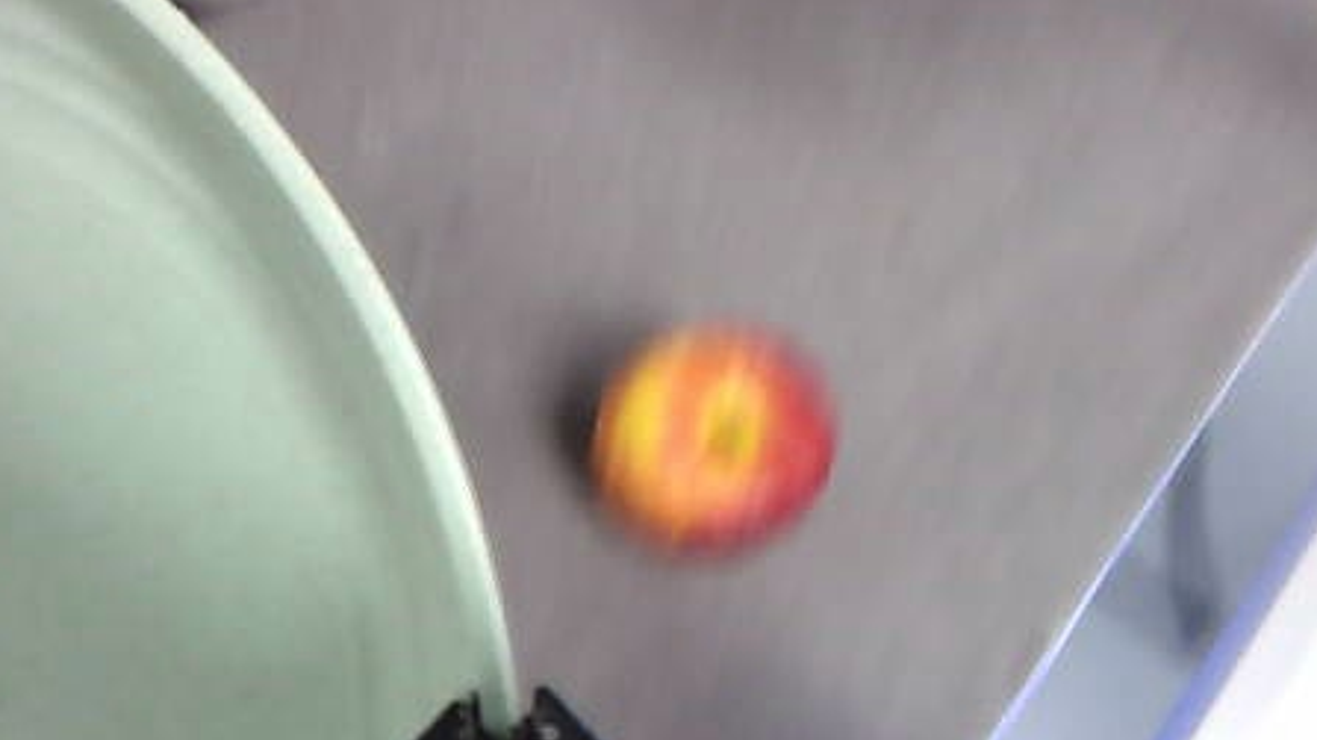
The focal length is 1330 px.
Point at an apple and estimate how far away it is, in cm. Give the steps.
Position in the image: (714, 434)
Edges: (593, 437), (832, 437)
Span in the image = 832 − 593 = 239 px
Physical span ≈ 7.7 cm
Depth = focal length × physical span / span in the image = 1330 × 7.7 / 239 = 42.8 cm
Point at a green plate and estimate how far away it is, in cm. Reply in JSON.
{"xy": [16, 538], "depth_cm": 16.0}
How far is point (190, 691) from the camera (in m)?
0.156
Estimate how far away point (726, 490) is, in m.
0.419
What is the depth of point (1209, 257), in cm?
49.0
